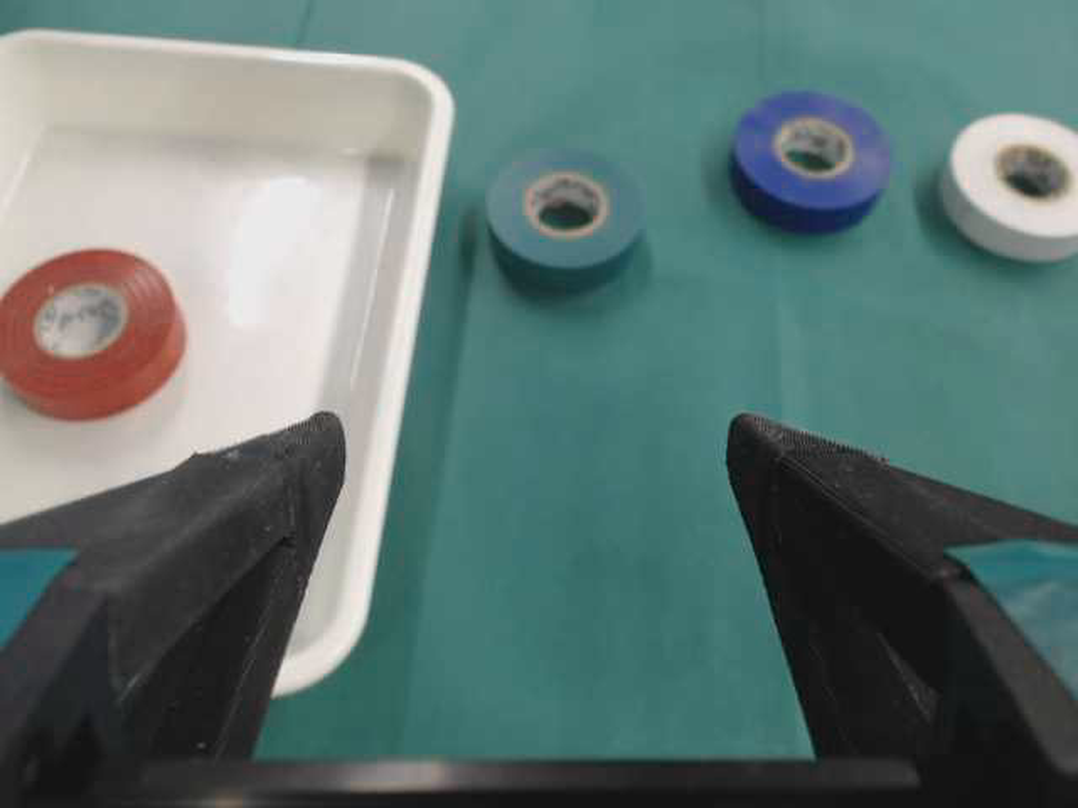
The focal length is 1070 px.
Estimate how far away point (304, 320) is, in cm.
46.7
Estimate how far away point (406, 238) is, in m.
0.452
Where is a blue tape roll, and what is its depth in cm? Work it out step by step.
Pixel: (811, 160)
Endpoints: (734, 147), (886, 178)
Apparent size = sqrt((886 - 734)**2 + (178 - 147)**2) = 155 px
Actual size ~ 7.1 cm
Depth = focal length * actual size / apparent size = 1070 * 7.1 / 155 = 49.0 cm
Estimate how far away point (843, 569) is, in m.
0.122
